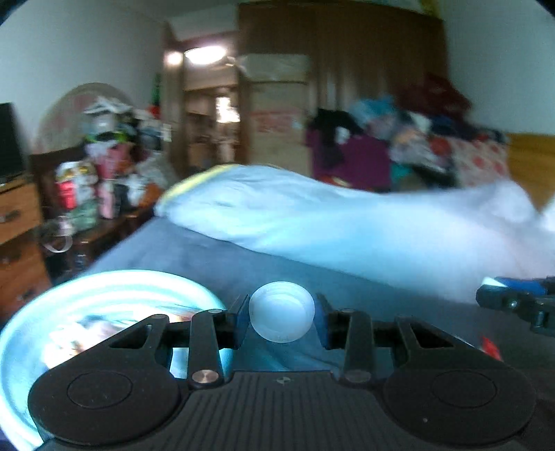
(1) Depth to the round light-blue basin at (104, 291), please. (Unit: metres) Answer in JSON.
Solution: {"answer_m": 0.36}
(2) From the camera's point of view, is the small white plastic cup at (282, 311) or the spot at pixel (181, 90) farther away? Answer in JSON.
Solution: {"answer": "spot at pixel (181, 90)"}
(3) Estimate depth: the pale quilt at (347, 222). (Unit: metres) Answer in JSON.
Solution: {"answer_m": 0.61}
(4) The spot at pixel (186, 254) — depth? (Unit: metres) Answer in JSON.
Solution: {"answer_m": 0.68}
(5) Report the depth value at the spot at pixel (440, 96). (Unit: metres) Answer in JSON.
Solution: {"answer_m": 1.36}
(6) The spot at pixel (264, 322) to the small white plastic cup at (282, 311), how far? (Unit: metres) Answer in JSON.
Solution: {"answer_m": 0.01}
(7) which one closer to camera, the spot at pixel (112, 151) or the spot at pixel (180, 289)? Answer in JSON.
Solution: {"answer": "spot at pixel (180, 289)"}
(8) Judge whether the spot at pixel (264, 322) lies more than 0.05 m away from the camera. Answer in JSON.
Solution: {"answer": true}
